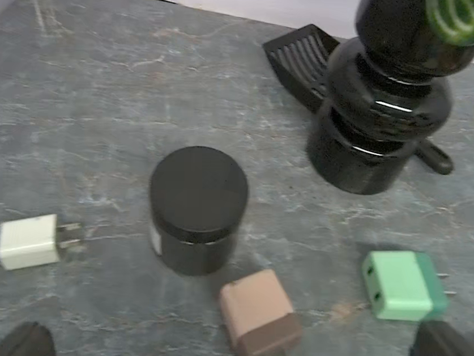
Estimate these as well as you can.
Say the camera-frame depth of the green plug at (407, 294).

26.6 centimeters

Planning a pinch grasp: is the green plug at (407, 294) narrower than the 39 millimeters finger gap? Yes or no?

No

